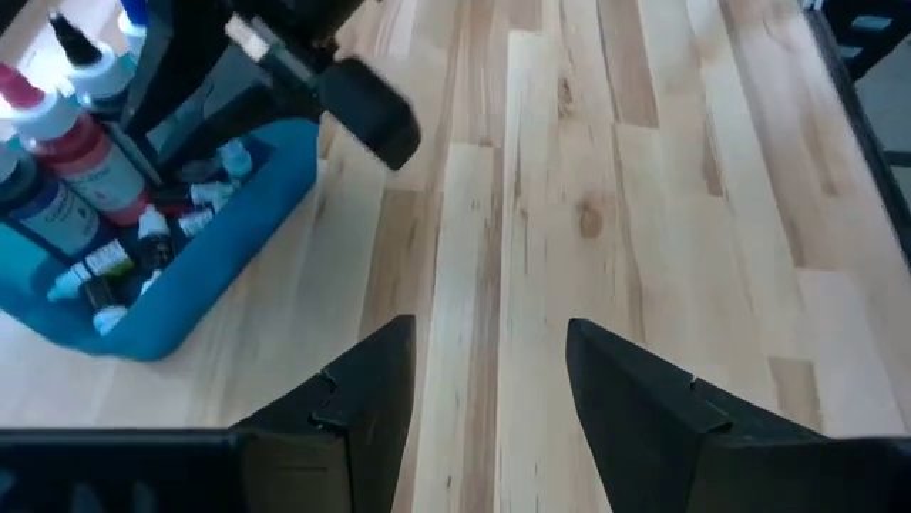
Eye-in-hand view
The bottle seen at x=64, y=137 is on the left or the right of the end effector?

left

What depth does the camera see the bottle seen at x=64, y=137 at in inches?

9.3

Where does the bottle seen at x=64, y=137 lie vertically with respect to the gripper's line of approach, according to the wrist camera in inches? Positive means down.

-1.4

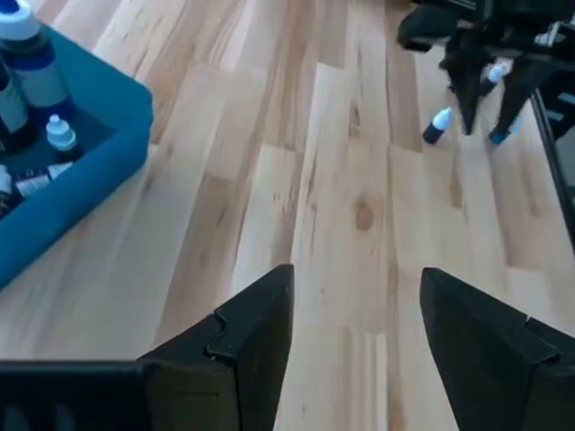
The blue tub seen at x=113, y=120 is on the left or the right of the end effector?

left

What depth does the camera see the blue tub at in inches?

12.8

Where does the blue tub lie vertically with respect to the gripper's line of approach, according to the wrist camera in inches? Use signs: + is down.

-0.9

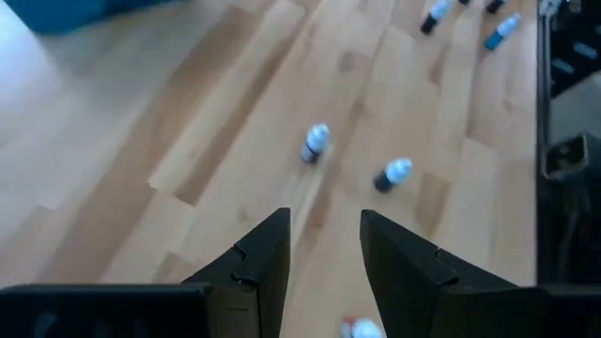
The white cap seen at x=399, y=167 is on the left or the right of the end effector?

right

What depth does the camera see the white cap seen at x=399, y=167 at in inches?

10.5

